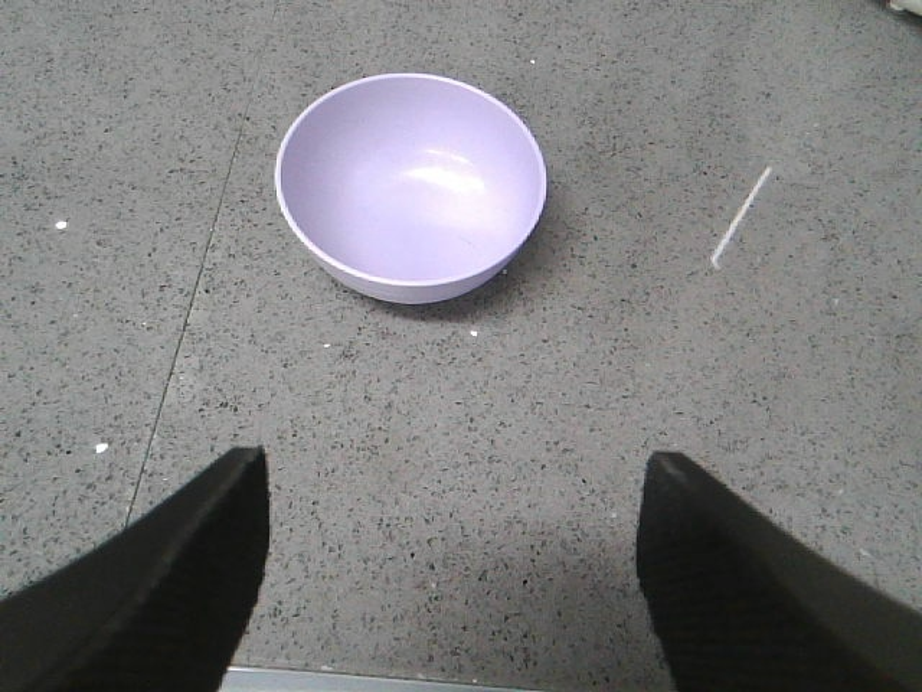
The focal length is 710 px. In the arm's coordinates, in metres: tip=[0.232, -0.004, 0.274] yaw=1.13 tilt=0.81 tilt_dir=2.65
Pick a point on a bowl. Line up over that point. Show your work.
Bowl: pixel (411, 179)
Where the gripper would land: (420, 596)
Error right in the picture ≈ -0.013 m
Error up in the picture ≈ 0.218 m
Picture right, in the arm's axes = (cos(yaw), sin(yaw)) = (cos(1.13), sin(1.13)) = (0.427, 0.904)
Picture up, in the arm's axes = (-sin(yaw), cos(yaw)) = (-0.904, 0.427)
Move = error right * picture right + error up * picture up = -0.013 * (0.427, 0.904) + 0.218 * (-0.904, 0.427) = (-0.203, 0.081) m
New position = tip + move = (0.232, -0.004) + (-0.203, 0.081) = (0.029, 0.077) m
Distance to move = sqrt((-0.203)^2 + 0.081^2) = 0.219 m
Lined up before the move (within 0.02 m)? 0.219 >= 0.02, so no
